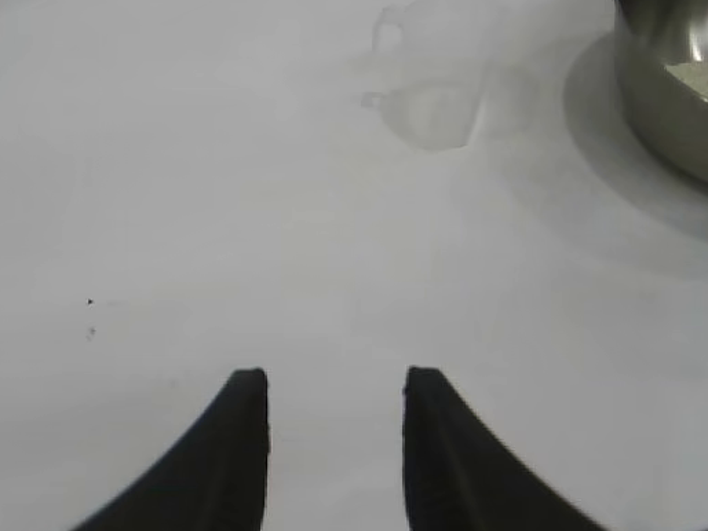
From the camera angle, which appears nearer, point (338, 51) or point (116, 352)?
point (116, 352)

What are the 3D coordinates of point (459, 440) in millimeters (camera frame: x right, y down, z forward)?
(14, 23, 96)

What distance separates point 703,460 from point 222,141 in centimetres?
28.6

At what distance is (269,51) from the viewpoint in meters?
0.447

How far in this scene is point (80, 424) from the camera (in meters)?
0.314

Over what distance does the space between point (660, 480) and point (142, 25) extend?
0.398 meters

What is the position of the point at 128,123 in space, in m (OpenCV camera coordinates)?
(-0.132, -0.084, 0.415)

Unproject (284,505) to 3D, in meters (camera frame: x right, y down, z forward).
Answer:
(-0.029, 0.098, 0.292)

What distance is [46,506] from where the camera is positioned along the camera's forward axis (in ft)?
0.967

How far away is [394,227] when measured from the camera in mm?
368

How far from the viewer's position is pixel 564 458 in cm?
30.0

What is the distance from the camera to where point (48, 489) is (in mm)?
299

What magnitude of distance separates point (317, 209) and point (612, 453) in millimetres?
182

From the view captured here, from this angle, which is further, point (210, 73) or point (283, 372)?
point (210, 73)

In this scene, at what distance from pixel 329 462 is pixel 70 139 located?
0.801 feet

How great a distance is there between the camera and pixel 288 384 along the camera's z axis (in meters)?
0.321

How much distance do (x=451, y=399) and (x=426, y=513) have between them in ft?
0.055

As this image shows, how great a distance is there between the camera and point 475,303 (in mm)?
342

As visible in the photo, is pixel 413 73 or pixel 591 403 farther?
pixel 413 73

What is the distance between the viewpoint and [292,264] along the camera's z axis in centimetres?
35.7

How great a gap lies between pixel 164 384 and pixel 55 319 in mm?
68
